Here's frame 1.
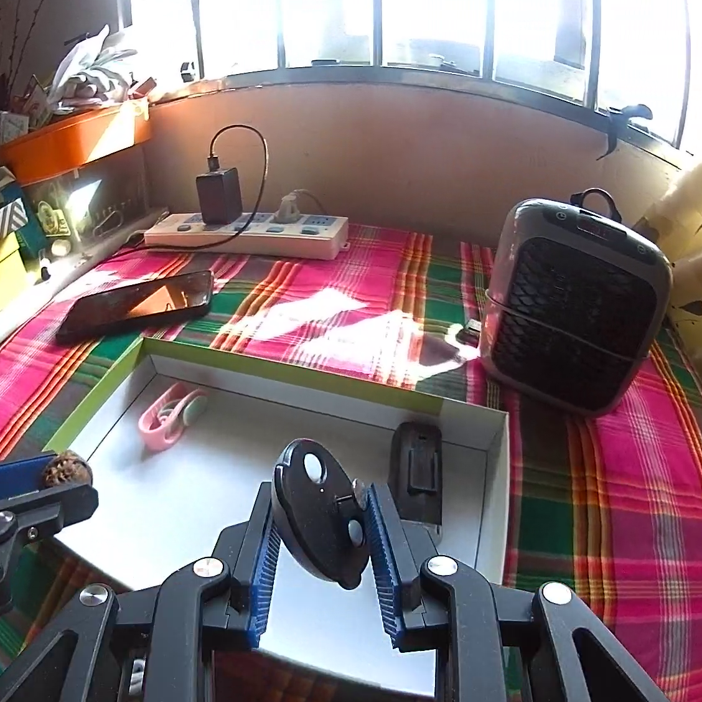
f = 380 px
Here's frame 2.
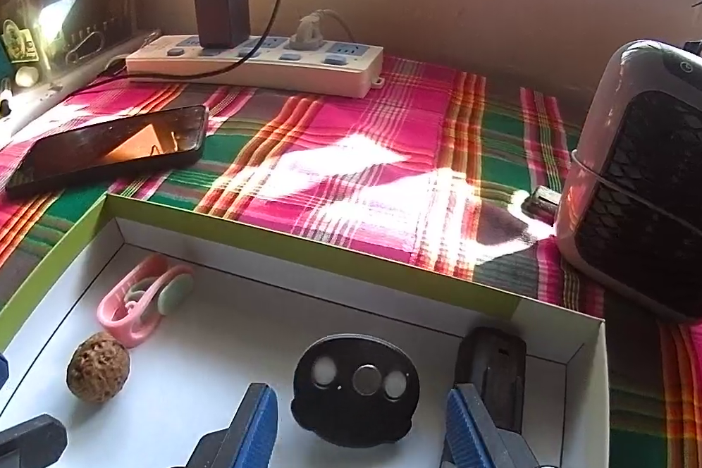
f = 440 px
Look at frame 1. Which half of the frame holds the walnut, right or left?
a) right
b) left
b)
